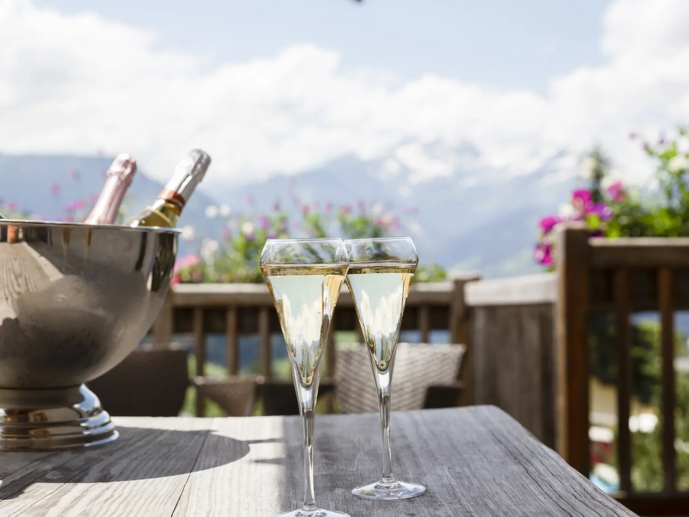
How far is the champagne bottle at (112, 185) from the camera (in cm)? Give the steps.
Endpoints: (129, 155), (98, 224)
Actual size ≈ 10.0 cm
Apparent size = √((129 - 98)² + (224 - 155)²) = 76 px
Focal length ≈ 730 px
Depth = focal length · actual size / apparent size = 730 · 10.0 / 76 = 96.1 cm
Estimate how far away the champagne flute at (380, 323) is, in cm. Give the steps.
Endpoints: (382, 238), (388, 499)
Actual size ≈ 22.2 cm
Apparent size = √((388 - 382)² + (499 - 238)²) = 261 px
Depth = focal length · actual size / apparent size = 730 · 22.2 / 261 = 62.1 cm
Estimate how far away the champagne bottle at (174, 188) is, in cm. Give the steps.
Endpoints: (199, 148), (134, 226)
Actual size ≈ 13.4 cm
Apparent size = √((199 - 134)² + (226 - 148)²) = 102 px
Depth = focal length · actual size / apparent size = 730 · 13.4 / 102 = 95.9 cm
